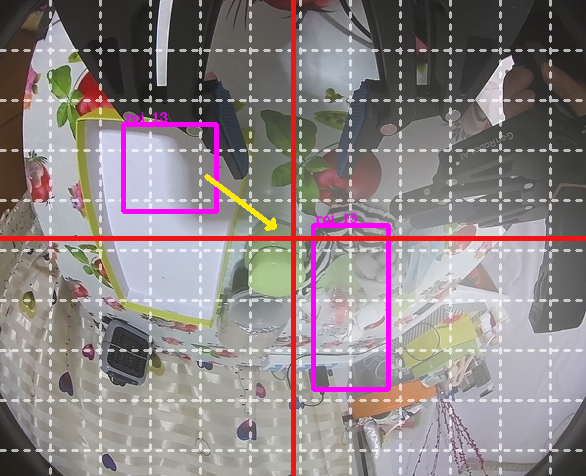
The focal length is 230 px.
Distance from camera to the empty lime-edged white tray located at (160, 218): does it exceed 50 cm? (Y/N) N
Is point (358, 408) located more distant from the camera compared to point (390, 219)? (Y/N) Y
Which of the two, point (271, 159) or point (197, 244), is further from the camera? Point (197, 244) is further away.
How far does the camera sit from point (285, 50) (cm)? Estimated at 12.2 cm.
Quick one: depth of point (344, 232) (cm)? Roughly 20.5 cm.
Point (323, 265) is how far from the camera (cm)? Depth: 20.4 cm.
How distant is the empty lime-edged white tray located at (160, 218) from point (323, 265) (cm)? Approximately 17.1 cm.
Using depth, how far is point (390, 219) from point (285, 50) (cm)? approx 19.6 cm
